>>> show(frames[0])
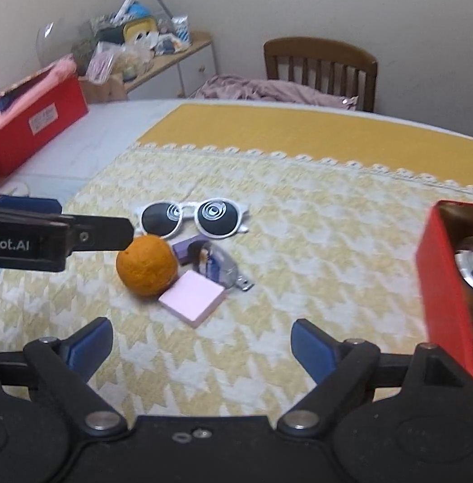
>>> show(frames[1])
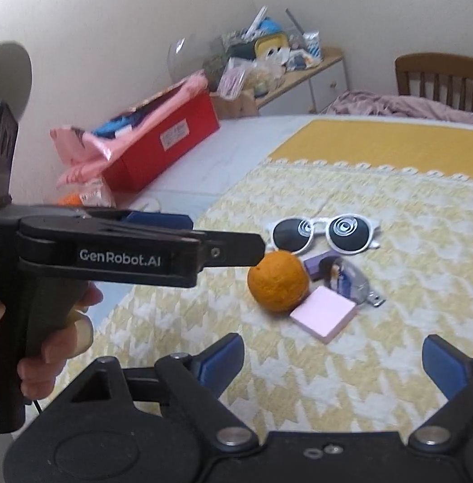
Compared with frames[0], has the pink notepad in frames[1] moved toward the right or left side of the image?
right

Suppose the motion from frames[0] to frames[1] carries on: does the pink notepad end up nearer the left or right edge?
right

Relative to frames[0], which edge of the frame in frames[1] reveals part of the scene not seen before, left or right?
left

